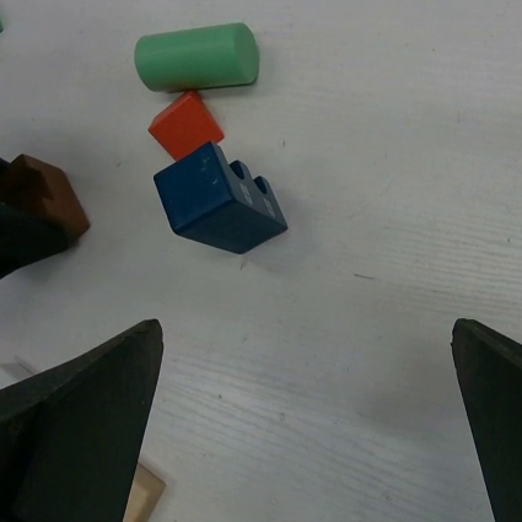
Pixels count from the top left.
**Question:** Splitting the image with a vertical line between the brown block at (x=36, y=187) and the blue block at (x=221, y=208), is the brown block at (x=36, y=187) in the right or left part?
**Answer:** left

**Question:** If a strip of tape covers one side edge of the picture far enough to hide the brown block at (x=36, y=187) but not the blue block at (x=221, y=208), which edge is it on: left or right?
**Answer:** left

**Question:** Which of the red block at (x=186, y=125) or the blue block at (x=221, y=208) would a wiper moving downward from the image's top border reach sooner?
**Answer:** the red block

